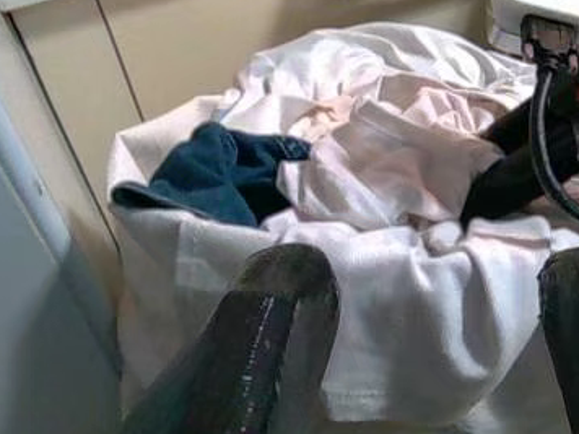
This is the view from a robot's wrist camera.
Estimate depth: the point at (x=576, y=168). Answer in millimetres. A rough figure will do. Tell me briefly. The camera is 279mm from the point at (x=576, y=168).
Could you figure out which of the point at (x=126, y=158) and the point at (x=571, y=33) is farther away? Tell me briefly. That would be the point at (x=126, y=158).
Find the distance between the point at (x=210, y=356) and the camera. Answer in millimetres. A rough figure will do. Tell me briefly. Roughly 68mm.
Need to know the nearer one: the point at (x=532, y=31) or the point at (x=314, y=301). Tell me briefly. The point at (x=314, y=301) is in front.
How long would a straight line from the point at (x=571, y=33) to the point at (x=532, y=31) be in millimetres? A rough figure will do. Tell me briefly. About 15mm apart.
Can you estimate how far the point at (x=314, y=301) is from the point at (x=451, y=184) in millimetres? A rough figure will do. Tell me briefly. Estimated: 228mm.
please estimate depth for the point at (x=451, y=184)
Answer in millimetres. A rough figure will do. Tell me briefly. About 299mm.
